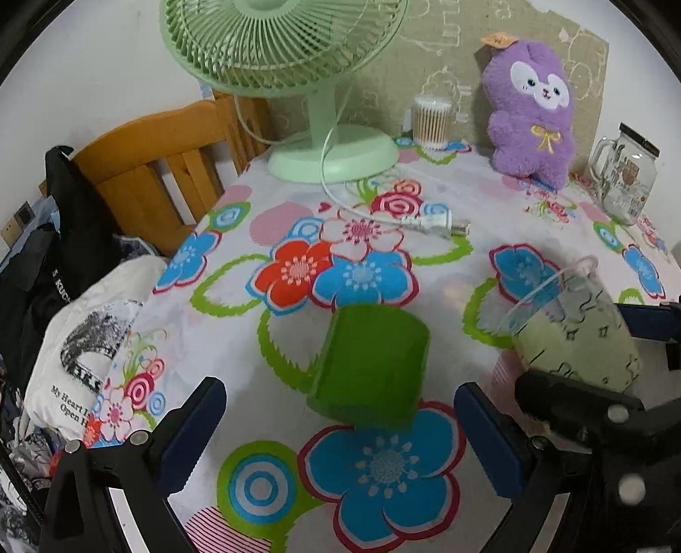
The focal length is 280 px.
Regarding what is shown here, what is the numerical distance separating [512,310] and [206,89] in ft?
1.788

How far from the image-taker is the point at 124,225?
60.6 centimetres

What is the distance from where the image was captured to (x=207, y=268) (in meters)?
0.223

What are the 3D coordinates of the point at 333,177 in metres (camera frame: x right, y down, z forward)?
(-0.007, -0.111, 0.296)

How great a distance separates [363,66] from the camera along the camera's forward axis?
7.86 inches

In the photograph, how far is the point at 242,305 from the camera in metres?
0.191

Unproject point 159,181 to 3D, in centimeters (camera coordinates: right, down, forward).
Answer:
(-41.6, -23.2, 51.3)

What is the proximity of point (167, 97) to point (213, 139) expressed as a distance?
0.155m

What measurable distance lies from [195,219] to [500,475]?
67.1cm

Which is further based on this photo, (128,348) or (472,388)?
(128,348)

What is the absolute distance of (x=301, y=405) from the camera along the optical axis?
139 millimetres

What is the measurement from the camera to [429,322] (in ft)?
0.551

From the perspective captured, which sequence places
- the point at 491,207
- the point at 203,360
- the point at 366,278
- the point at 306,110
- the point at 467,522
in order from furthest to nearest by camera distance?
1. the point at 306,110
2. the point at 491,207
3. the point at 366,278
4. the point at 203,360
5. the point at 467,522

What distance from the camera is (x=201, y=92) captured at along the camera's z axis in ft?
1.203

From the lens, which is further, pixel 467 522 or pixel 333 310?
pixel 333 310

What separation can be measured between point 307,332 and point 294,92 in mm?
216

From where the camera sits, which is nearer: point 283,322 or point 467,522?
point 467,522

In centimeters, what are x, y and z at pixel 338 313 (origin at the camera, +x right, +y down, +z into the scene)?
(-0.1, 1.7, 12.8)

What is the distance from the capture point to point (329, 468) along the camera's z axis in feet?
0.376

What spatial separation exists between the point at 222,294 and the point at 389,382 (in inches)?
5.96

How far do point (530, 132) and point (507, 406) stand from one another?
0.317 m

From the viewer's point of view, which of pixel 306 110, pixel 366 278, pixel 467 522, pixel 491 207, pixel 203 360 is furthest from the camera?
pixel 306 110

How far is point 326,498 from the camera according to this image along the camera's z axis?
0.103 metres
